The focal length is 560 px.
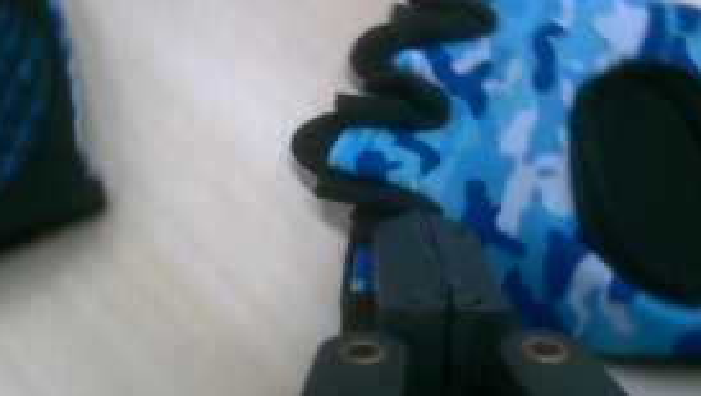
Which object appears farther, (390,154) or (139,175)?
(139,175)

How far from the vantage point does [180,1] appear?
0.15m

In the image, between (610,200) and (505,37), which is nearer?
(610,200)

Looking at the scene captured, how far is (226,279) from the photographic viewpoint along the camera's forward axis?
11.9 cm

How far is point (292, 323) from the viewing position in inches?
4.54

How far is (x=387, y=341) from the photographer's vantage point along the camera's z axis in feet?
0.23

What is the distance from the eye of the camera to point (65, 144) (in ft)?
0.41

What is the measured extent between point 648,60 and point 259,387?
10.4 cm

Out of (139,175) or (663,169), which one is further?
(139,175)

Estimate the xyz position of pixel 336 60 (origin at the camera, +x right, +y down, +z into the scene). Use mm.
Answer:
(-3, -34, 138)

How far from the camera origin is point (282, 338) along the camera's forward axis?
114 mm

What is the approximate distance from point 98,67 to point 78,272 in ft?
0.17

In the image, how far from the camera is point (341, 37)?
5.52 inches

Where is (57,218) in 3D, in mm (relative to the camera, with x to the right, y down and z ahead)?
(-63, 5, 122)

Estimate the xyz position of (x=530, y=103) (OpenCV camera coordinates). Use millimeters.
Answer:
(36, -19, 110)

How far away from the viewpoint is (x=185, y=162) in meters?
0.13

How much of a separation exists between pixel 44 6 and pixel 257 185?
6.9 centimetres

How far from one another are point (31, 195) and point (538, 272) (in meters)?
0.10

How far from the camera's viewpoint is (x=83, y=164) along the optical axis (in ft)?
0.41

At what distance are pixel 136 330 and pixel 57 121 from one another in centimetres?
5.1

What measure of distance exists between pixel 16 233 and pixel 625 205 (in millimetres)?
122
